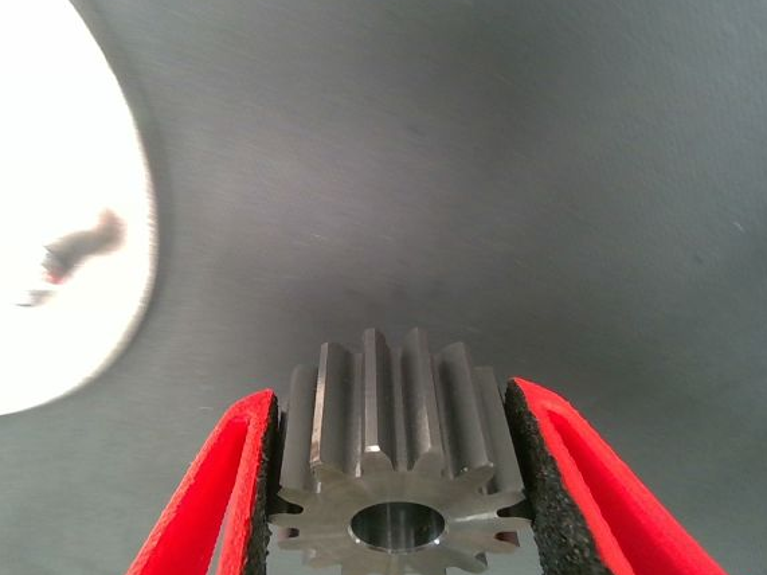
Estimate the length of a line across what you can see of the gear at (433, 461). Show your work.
Real span ≈ 3.6 cm
Opposite edges: (284, 440), (518, 474)
Span in the image = √((518 - 284)² + (474 - 440)²) = 236 px
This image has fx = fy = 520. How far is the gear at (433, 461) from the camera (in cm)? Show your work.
Depth = focal length × real span / span in the image = 520 × 3.6 / 236 = 7.9 cm
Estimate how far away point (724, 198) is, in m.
0.11
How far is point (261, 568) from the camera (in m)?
0.07
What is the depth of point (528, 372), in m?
0.13
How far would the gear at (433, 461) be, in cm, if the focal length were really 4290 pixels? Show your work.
Depth = focal length × real span / span in the image = 4290 × 3.6 / 236 = 65.4 cm
